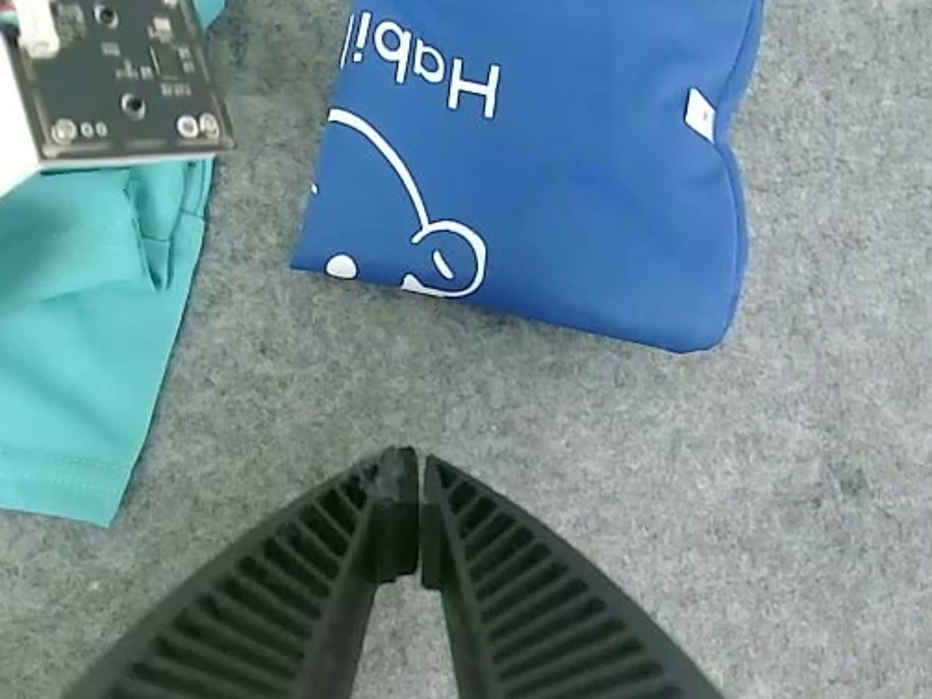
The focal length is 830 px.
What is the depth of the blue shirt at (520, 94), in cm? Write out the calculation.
Real size: about 14.3 cm
Endpoints: (341, 56), (729, 140)
Size in pixels = sqrt((729 - 341)^2 + (140 - 56)^2) = 397 px
Depth = focal length * real size / size in pixels = 830 * 14.3 / 397 = 29.9 cm
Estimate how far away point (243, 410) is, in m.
0.273
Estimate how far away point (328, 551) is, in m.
0.112
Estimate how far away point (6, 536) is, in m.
0.249
